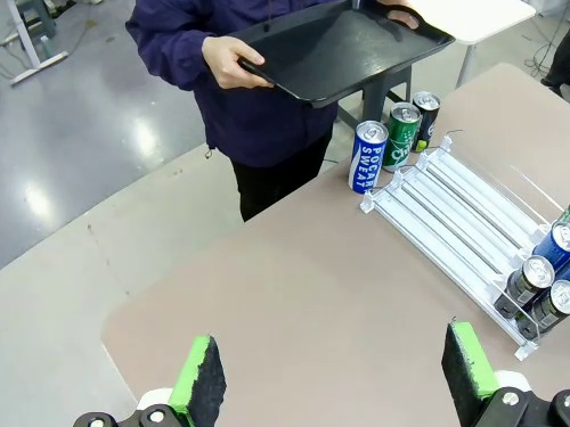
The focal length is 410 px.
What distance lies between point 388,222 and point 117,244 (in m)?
1.347

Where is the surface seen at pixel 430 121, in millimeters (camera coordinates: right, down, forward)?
(268, -173, 722)

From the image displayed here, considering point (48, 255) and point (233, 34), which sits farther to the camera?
point (48, 255)

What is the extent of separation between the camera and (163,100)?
222.7 centimetres

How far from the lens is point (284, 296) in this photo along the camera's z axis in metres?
0.622

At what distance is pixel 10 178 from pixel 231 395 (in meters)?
2.059

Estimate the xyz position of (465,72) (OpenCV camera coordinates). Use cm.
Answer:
(68.0, -54.1, 140.5)

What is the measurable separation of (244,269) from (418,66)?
2.216 metres

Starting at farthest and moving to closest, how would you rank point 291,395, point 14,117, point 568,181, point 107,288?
point 14,117, point 107,288, point 568,181, point 291,395

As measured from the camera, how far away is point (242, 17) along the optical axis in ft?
2.231

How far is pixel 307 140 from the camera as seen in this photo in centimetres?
97.0

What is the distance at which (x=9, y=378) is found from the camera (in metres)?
1.331

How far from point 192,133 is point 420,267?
5.431 ft

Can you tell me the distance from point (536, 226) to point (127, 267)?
4.890ft

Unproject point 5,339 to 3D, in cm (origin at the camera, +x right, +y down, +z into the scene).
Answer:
(-120.2, 52.9, 142.4)

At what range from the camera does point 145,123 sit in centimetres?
212.0

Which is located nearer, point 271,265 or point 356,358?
point 356,358

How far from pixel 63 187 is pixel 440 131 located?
1794mm

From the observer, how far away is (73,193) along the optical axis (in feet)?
6.095

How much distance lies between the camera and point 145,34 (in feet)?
2.254

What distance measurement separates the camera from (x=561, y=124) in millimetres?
854

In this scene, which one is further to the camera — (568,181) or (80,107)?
(80,107)

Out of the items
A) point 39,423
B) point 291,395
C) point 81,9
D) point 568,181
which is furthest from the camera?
point 81,9
